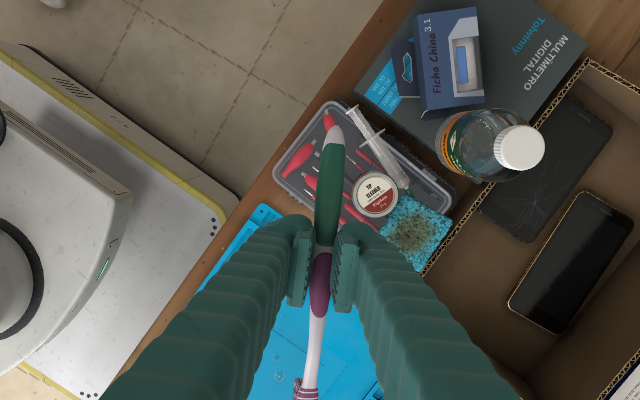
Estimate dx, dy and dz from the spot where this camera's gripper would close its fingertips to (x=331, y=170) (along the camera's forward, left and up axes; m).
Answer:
(-0.003, -0.005, 0.052)

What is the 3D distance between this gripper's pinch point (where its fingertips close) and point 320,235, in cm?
1.5

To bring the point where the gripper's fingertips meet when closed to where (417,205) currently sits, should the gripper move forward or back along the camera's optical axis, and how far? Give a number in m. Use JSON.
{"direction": "forward", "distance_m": 0.180}

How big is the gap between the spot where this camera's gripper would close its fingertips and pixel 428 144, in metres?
0.230

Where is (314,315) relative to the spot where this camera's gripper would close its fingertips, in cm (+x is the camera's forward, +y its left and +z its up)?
(0.2, 0.5, -3.2)

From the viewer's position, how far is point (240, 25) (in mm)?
1243

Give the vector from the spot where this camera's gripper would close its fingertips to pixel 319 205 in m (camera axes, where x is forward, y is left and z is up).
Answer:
(-0.001, 0.002, 0.032)

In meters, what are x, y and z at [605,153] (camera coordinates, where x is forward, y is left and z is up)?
(0.529, -0.290, 0.047)

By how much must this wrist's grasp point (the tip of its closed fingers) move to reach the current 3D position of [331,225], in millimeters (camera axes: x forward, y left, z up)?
(0, -5, 20)

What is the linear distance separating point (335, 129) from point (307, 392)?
15.7cm

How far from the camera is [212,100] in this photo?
126.7 cm

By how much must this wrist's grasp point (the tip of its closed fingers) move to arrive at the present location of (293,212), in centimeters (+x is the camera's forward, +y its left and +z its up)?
(24.2, 2.9, 2.2)

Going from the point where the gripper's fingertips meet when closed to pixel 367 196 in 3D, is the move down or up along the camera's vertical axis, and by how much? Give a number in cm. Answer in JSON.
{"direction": "up", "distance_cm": 3.8}

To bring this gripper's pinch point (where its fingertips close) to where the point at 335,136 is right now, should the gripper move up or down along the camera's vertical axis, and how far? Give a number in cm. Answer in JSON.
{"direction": "up", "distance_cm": 7.2}

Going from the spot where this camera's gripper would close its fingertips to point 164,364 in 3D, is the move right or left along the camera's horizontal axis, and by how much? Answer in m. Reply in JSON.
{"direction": "left", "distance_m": 0.036}

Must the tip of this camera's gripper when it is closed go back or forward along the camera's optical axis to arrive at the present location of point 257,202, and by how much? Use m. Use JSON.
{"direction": "forward", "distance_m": 0.241}

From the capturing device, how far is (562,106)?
1.689ft

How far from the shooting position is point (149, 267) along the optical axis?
1.035m
